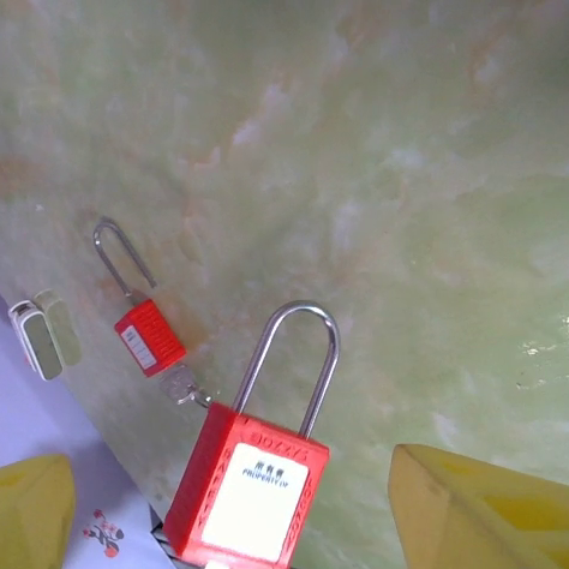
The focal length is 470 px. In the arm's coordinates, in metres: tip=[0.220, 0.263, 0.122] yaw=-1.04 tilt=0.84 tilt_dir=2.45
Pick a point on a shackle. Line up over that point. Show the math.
Shackle: pixel (291, 354)
Going straight down, the gripper lands at: (461, 254)
Offset right in the picture ≈ -0.059 m
Offset up in the picture ≈ -0.089 m
Picture right, in the arm's axes = (cos(yaw), sin(yaw)) = (cos(-1.04), sin(-1.04)) = (0.506, -0.862)
Picture up, in the arm's axes = (-sin(yaw), cos(yaw)) = (0.862, 0.506)
Move = offset right · picture right + offset up · picture up = -0.059 · (0.506, -0.862) + (-0.089) · (0.862, 0.506) = (-0.107, 0.006) m
New position = tip + move = (0.220, 0.263) + (-0.107, 0.006) = (0.113, 0.269) m
Distance to move = √((-0.107)² + 0.006²) = 0.107 m
Lined up to begin with (within 0.02 m)? 0.107 ≥ 0.02, so no
